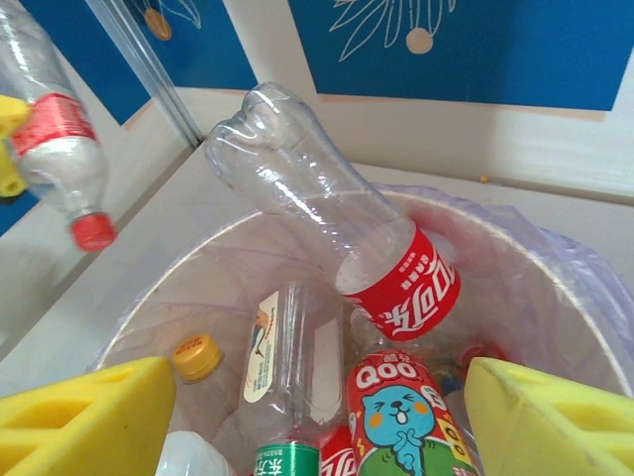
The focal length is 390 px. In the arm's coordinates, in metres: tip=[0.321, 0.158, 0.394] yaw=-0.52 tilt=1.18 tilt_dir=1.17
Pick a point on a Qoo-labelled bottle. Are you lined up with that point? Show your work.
Qoo-labelled bottle: at (401, 417)
Where the gripper would land, going straight down: (387, 467)
Error right in the image ≈ 0.009 m
Error up in the image ≈ 0.023 m
Image right, in the arm's axes = (cos(yaw), sin(yaw)) = (cos(-0.52), sin(-0.52)) = (0.868, -0.497)
Image up, in the arm's axes = (-sin(yaw), cos(yaw)) = (0.497, 0.868)
Move = error right × image right + error up × image up = 0.009 × (0.868, -0.497) + 0.023 × (0.497, 0.868) = (0.019, 0.015) m
New position = tip + move = (0.321, 0.158) + (0.019, 0.015) = (0.340, 0.173) m
Length of the move = √(0.019² + 0.015²) = 0.024 m
Lined up (within 0.02 m)? 0.024 ≥ 0.02, so no
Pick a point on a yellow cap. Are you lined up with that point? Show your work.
Yellow cap: at (198, 357)
Where the gripper would land, going straight down: (387, 467)
Error right in the image ≈ -0.118 m
Error up in the image ≈ 0.069 m
Image right, in the arm's axes = (cos(yaw), sin(yaw)) = (cos(-0.52), sin(-0.52)) = (0.868, -0.497)
Image up, in the arm's axes = (-sin(yaw), cos(yaw)) = (0.497, 0.868)
Move = error right × image right + error up × image up = -0.118 × (0.868, -0.497) + 0.069 × (0.497, 0.868) = (-0.068, 0.119) m
New position = tip + move = (0.321, 0.158) + (-0.068, 0.119) = (0.253, 0.277) m
Length of the move = √((-0.068)² + 0.119²) = 0.137 m
Lined up (within 0.02 m)? 0.137 ≥ 0.02, so no
